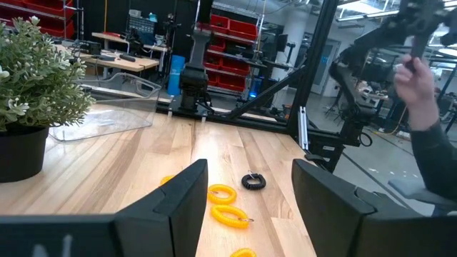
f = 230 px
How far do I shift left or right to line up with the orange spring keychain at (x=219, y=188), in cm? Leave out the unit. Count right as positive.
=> -3.1
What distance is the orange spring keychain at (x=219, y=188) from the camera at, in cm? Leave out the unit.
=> 42.2
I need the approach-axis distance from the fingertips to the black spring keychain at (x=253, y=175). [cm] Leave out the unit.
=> 32.3
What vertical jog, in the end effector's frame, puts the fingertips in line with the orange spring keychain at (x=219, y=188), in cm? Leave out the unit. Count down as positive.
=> 18.8
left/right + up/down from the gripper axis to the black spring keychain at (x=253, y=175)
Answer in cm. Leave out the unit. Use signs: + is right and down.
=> 3.6, 19.8
